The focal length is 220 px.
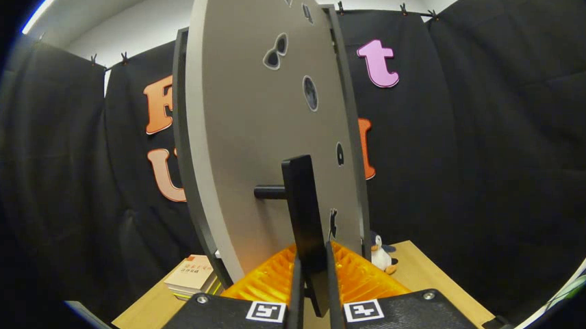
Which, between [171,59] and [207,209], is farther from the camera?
[171,59]

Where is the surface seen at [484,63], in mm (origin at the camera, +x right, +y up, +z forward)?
(806, 488, 592)

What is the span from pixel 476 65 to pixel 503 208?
754 mm

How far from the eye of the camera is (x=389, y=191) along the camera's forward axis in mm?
855

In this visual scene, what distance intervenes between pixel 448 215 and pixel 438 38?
98.6 cm

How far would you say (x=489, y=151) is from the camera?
2.250 ft

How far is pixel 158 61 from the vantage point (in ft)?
2.64

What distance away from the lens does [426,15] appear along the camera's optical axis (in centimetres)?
72.1

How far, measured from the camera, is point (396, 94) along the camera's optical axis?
80.6 centimetres

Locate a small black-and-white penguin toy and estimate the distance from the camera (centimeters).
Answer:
(382, 254), 66.7 centimeters

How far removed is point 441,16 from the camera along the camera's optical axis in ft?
2.20

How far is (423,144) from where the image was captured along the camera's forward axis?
81.5 centimetres

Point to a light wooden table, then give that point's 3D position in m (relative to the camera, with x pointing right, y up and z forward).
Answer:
(426, 278), at (0.435, -0.461, 0.566)

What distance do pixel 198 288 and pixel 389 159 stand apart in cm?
88.0

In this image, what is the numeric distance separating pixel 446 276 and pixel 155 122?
1.31m

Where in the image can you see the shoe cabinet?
(352, 120)

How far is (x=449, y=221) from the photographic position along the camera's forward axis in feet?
2.73

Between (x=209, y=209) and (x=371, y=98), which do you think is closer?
(x=209, y=209)

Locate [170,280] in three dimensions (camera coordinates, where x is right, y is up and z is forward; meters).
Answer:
(-0.427, -0.456, 0.576)
